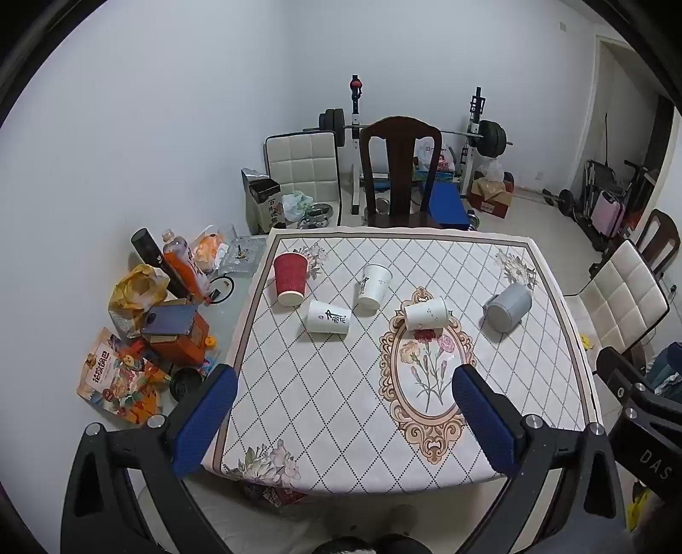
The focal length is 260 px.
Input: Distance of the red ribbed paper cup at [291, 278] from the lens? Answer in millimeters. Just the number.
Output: 595
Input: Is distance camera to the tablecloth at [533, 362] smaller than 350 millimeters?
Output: no
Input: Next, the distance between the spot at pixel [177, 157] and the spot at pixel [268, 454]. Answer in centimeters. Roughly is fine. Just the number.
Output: 82
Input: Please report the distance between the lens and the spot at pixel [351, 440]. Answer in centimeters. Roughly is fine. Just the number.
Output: 42
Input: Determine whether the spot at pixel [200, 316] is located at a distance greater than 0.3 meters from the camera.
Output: yes
